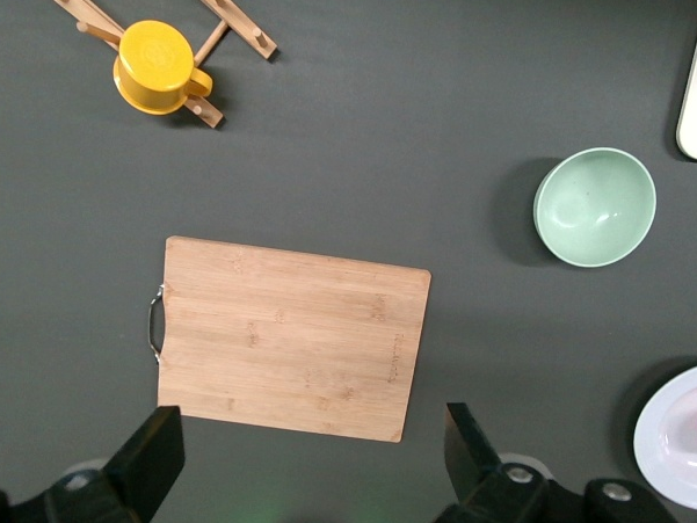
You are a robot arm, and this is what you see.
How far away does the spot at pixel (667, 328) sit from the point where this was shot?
approximately 59.0 cm
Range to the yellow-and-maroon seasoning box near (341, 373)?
not visible
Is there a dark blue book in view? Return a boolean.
false
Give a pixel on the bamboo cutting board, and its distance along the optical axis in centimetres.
(295, 338), 57.4 cm
